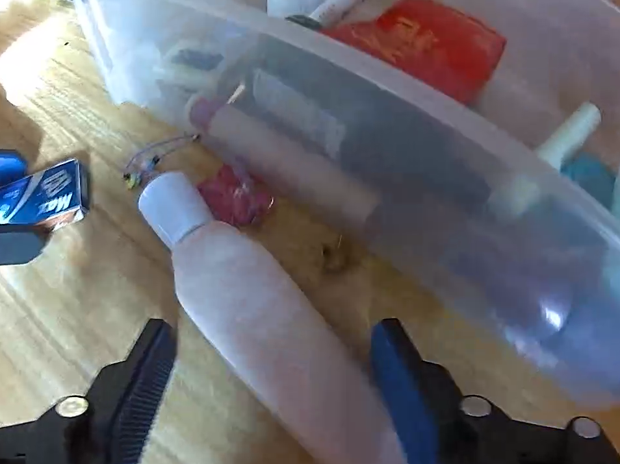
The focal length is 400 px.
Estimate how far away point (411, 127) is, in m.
0.080
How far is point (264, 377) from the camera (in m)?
0.107
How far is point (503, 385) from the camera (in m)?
0.113
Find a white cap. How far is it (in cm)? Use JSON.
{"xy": [171, 204], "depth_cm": 12.8}
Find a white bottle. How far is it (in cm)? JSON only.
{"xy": [236, 292], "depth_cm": 11.4}
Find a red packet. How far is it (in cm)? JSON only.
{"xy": [434, 43], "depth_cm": 14.4}
